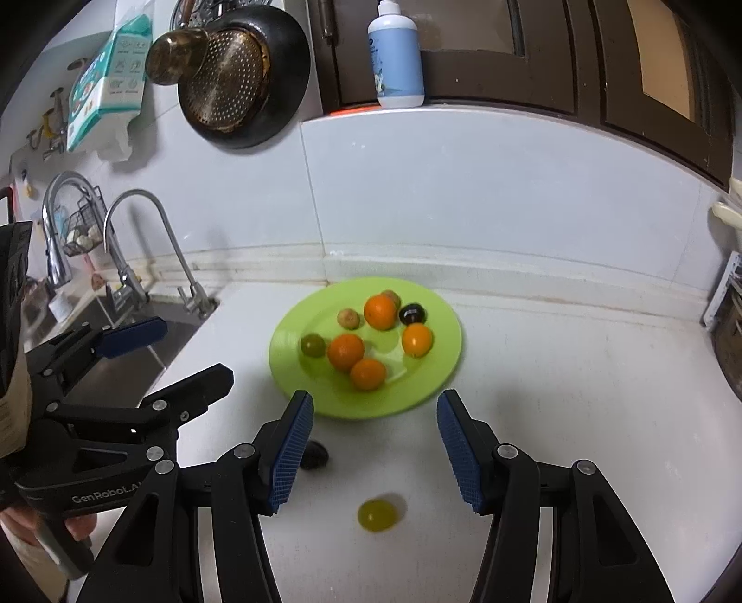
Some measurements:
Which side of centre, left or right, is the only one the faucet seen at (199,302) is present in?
left
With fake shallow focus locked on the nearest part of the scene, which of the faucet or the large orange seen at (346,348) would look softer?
the faucet
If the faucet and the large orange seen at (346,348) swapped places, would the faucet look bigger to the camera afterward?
yes
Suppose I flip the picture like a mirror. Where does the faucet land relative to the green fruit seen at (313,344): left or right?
right
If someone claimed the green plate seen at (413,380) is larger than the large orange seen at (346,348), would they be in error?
no
